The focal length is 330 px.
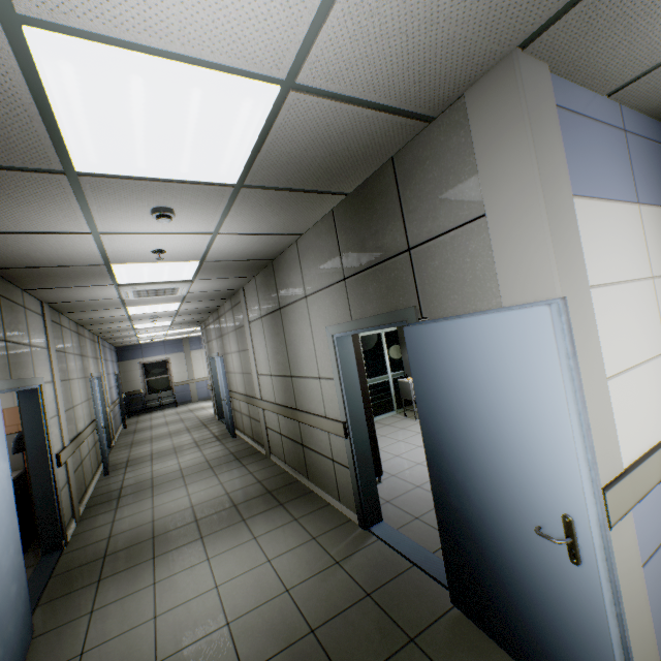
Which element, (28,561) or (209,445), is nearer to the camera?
(28,561)

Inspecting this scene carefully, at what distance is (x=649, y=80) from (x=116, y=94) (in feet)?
9.80

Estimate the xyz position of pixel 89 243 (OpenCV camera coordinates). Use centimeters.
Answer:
(-221, -80, 303)

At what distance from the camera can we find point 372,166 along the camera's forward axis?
251cm

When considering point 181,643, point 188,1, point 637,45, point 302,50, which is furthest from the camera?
point 181,643

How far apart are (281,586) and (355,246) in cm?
307

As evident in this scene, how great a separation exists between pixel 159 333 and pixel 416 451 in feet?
34.5

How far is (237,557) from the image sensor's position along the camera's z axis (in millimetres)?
3402

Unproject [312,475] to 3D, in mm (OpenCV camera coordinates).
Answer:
(-253, 2029, 4621)

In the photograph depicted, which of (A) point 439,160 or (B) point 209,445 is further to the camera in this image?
(B) point 209,445

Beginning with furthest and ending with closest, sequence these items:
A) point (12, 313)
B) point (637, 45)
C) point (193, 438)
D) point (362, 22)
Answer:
1. point (193, 438)
2. point (12, 313)
3. point (637, 45)
4. point (362, 22)

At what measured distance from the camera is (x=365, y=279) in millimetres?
2936

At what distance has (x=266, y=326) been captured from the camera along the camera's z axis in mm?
5445

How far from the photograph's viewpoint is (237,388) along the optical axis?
8000mm

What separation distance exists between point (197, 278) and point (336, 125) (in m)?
3.71

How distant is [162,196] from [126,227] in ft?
2.21

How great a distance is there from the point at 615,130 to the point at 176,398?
17816 millimetres

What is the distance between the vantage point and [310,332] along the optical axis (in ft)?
13.3

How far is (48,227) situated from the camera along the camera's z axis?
2600 millimetres

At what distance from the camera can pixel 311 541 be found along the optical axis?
3.45 m

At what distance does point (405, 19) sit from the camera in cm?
134

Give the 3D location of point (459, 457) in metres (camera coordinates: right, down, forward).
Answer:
(0.82, 0.80, 2.10)

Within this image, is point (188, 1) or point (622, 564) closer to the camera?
point (188, 1)
